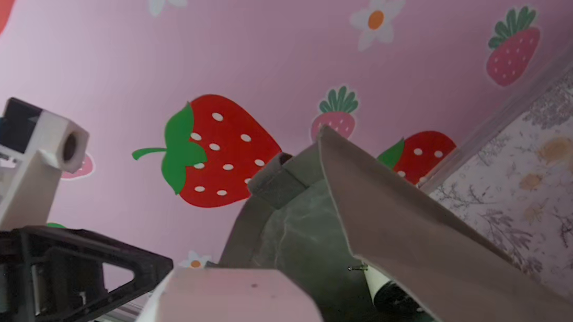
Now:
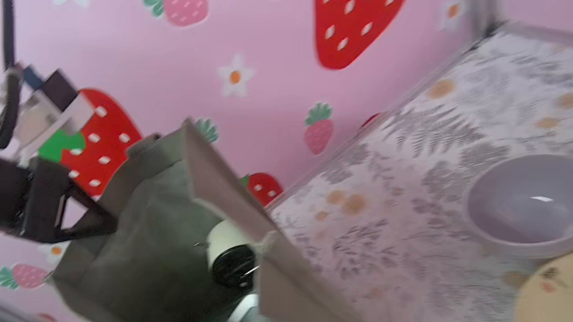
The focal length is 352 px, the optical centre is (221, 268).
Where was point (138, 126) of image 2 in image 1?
[259, 122]
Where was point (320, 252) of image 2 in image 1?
[536, 239]
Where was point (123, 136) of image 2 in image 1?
[245, 137]
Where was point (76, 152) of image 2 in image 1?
[199, 166]
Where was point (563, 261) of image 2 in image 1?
out of view
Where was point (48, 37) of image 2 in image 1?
[154, 57]
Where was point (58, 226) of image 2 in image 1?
moved
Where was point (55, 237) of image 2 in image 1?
moved
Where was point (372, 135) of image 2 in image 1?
out of view
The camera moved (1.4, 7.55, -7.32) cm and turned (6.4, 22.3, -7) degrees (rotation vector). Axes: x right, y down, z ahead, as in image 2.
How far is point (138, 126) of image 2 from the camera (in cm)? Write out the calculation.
In image 1: (259, 122)
Lens distortion: small, but non-square pixels can throw off triangulation
Depth ≈ 57.9 cm
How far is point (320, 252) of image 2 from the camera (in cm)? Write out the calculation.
In image 1: (536, 239)
Lens distortion: small
Without the rotation = (536, 239) rotated by (-6.4, -22.3, 7) degrees = (345, 304)
Parallax in y = 304 - 252 = 52 px
Pixels from centre = 304 - 268 = 36 px
Depth = (focal length · move down - pixels from centre · move ahead) / parallax = (352 · 7.55 - 36 · (-7.32)) / 52 = (2657.6 - (-263.52)) / 52 = 2921.12 / 52 = 56.2 cm
